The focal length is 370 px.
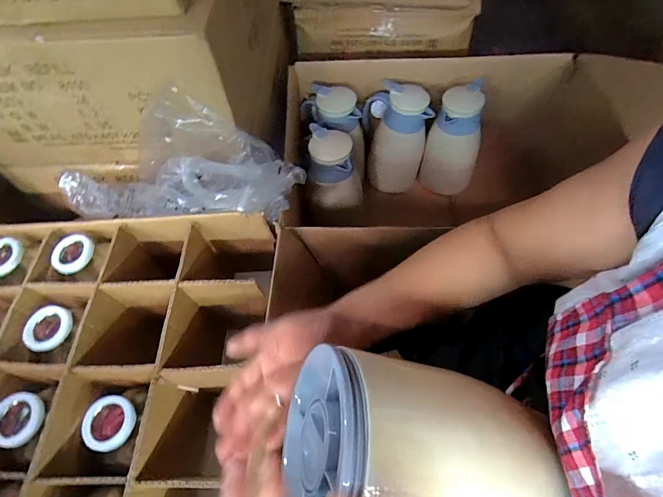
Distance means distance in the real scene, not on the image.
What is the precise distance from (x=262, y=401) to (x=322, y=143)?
20.25 inches

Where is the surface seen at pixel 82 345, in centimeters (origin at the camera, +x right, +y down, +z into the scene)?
(-31.4, 12.2, 47.0)

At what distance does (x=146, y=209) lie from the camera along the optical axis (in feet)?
1.878

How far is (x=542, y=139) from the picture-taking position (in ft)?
3.141

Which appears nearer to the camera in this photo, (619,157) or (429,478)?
(429,478)

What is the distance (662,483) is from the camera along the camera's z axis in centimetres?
21.2

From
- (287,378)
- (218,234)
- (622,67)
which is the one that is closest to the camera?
(287,378)

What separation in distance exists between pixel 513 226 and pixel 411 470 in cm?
24.8

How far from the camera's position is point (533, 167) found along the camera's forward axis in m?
0.999

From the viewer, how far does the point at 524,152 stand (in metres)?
0.978

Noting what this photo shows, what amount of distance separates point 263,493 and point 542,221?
1.029 feet

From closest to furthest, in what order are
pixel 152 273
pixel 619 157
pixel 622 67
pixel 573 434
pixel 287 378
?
pixel 573 434
pixel 619 157
pixel 287 378
pixel 152 273
pixel 622 67

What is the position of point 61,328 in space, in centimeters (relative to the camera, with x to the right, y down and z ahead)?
(-35.7, 10.6, 49.2)

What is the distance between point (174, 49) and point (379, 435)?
1.583ft

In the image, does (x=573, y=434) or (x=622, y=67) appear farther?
(x=622, y=67)

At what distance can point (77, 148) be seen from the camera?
0.605 metres

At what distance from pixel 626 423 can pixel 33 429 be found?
1.910ft

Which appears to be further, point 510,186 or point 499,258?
point 510,186

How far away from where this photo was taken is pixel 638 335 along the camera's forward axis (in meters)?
0.218

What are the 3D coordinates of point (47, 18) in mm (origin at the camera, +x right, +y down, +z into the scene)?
(-354, -287, 465)

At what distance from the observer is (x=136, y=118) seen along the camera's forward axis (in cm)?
54.7

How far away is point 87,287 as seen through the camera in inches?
20.04

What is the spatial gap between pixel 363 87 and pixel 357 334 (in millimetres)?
719
